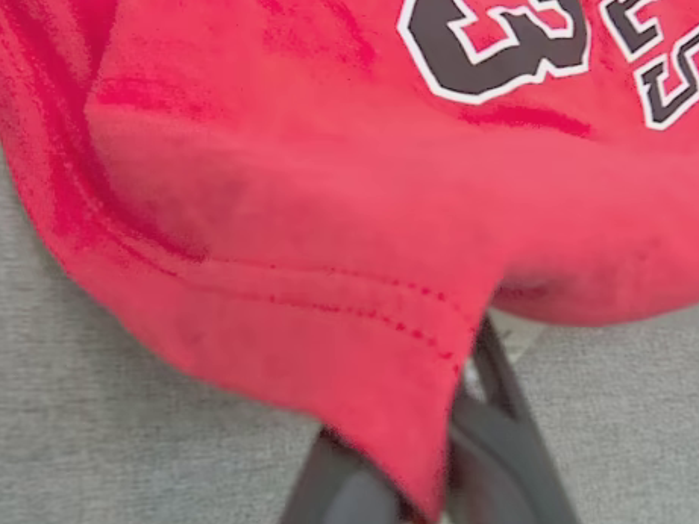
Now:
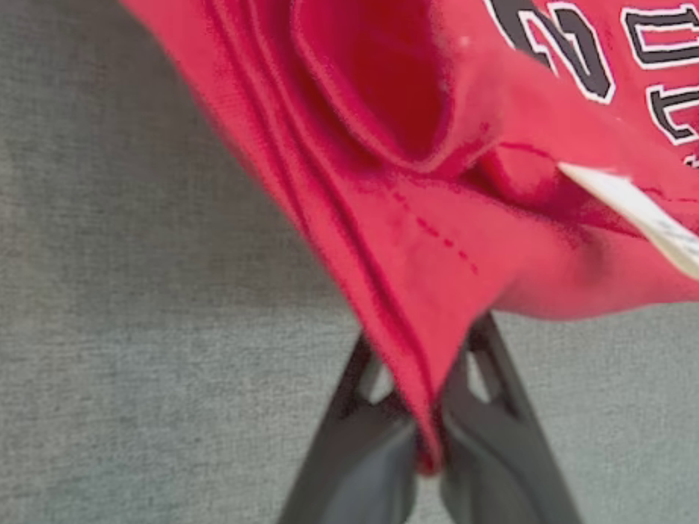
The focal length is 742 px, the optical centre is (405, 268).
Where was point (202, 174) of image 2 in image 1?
hidden
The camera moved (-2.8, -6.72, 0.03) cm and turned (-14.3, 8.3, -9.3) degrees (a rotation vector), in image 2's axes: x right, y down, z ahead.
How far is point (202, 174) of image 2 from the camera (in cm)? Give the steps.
In image 1: hidden, so can't triangulate
Estimated depth ≈ 17.3 cm
